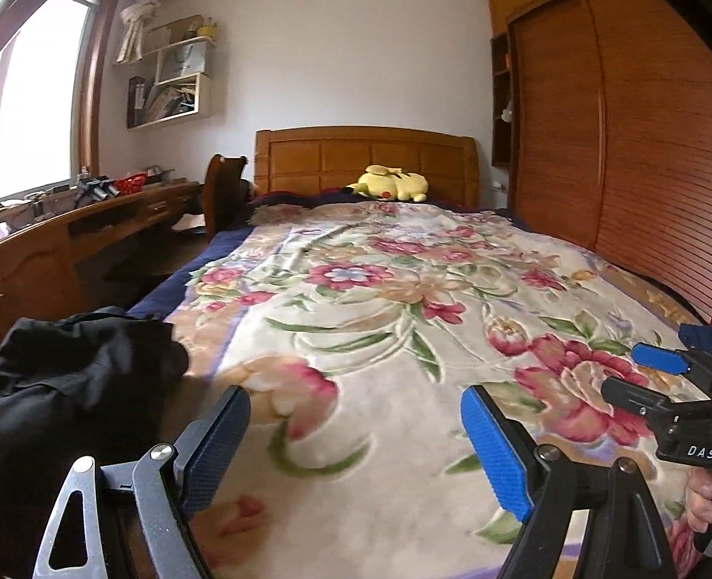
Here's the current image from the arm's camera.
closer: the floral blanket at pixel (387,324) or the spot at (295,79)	the floral blanket at pixel (387,324)
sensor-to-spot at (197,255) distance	107 centimeters
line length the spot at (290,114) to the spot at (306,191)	53 centimeters
